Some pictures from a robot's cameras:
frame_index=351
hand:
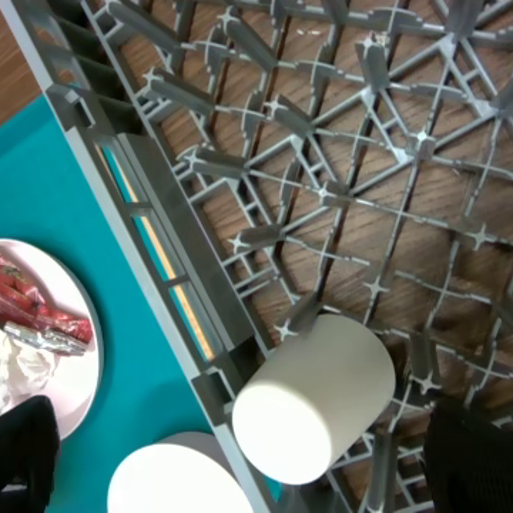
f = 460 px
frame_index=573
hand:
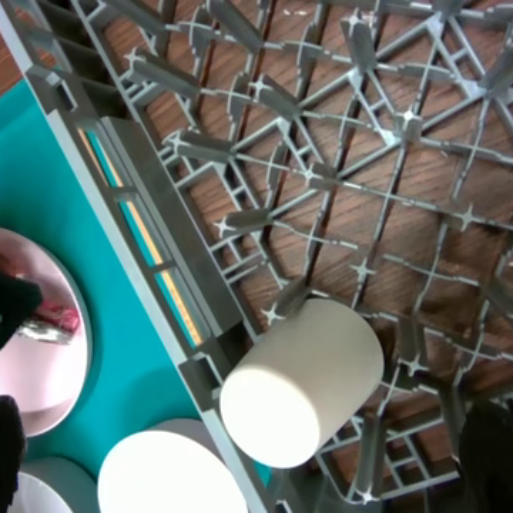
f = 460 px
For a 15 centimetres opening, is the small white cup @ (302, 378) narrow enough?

Yes

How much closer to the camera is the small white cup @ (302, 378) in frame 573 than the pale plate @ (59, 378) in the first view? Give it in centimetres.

18 centimetres

